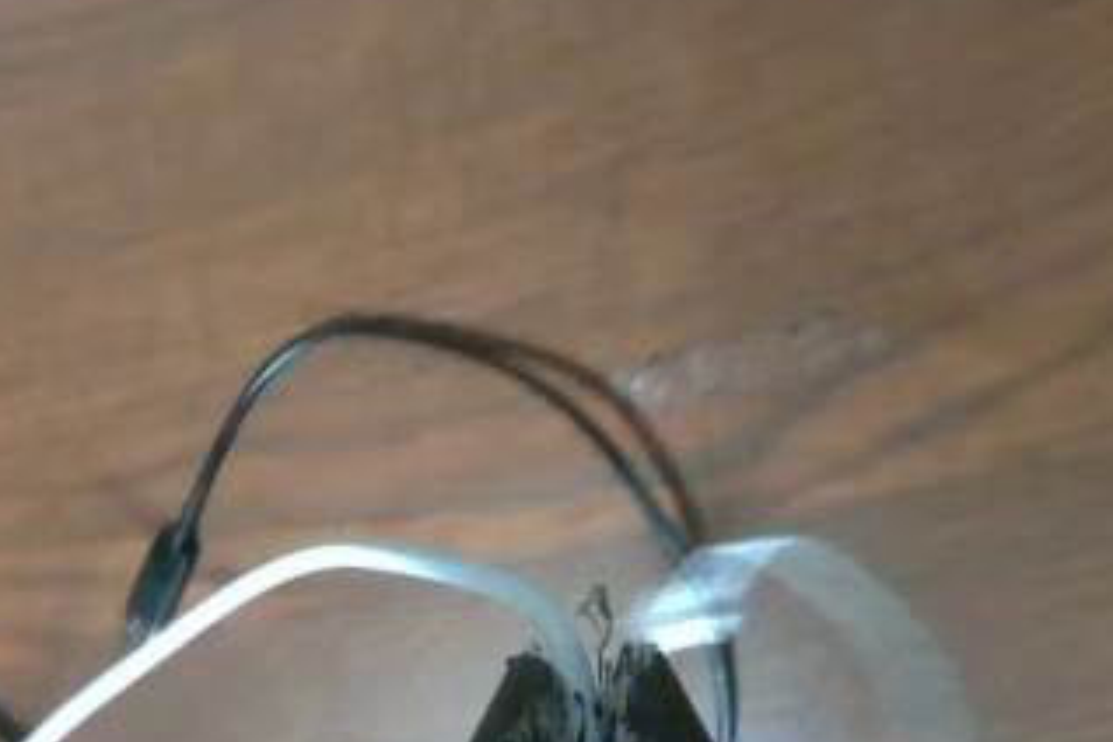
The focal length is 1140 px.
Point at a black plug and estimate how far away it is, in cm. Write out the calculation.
Pixel: (173, 558)
Endpoints: (133, 648), (186, 525)
Span in pixels = √((186 − 133)² + (648 − 525)²) = 134 px
True span ≈ 4.5 cm
Distance from the camera = focal length × true span / span in pixels = 1140 × 4.5 / 134 = 38.3 cm
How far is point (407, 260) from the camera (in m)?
0.360
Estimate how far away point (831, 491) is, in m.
0.329
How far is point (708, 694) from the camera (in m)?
0.334
